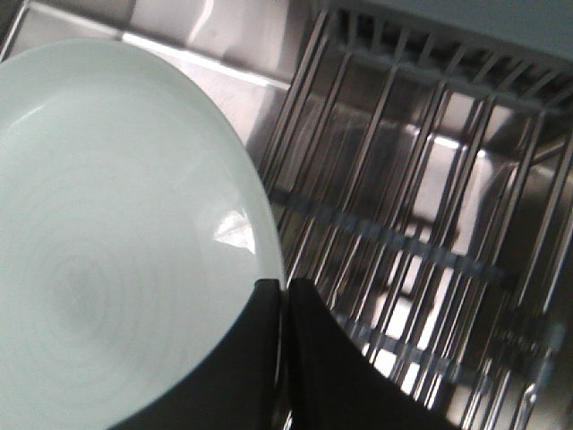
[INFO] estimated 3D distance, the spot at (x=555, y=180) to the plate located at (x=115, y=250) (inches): 9.1
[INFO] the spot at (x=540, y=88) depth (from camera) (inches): 10.4
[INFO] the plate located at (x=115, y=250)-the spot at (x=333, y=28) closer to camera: plate located at (x=115, y=250)
